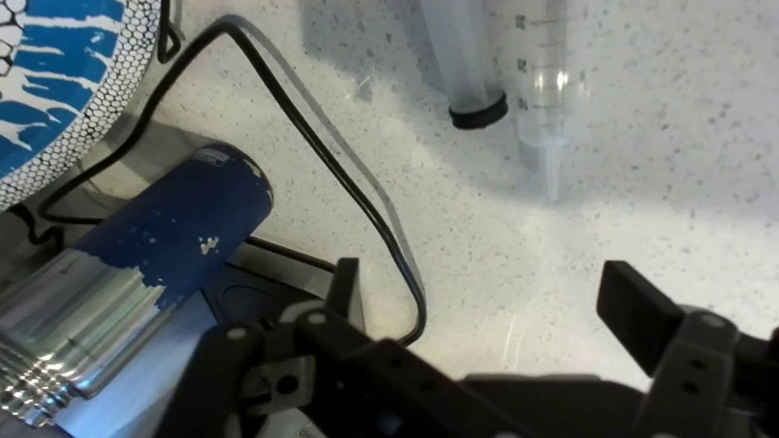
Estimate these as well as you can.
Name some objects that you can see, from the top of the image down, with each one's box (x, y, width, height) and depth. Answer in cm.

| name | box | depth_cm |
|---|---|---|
| blue patterned bowl | [0, 0, 160, 212] | 28.4 |
| clear plastic syringe | [517, 0, 55, 201] | 21.2 |
| black cable | [157, 0, 25, 64] | 26.5 |
| blue metal bottle | [0, 144, 273, 282] | 24.3 |
| black electronic device | [201, 248, 163, 82] | 39.3 |

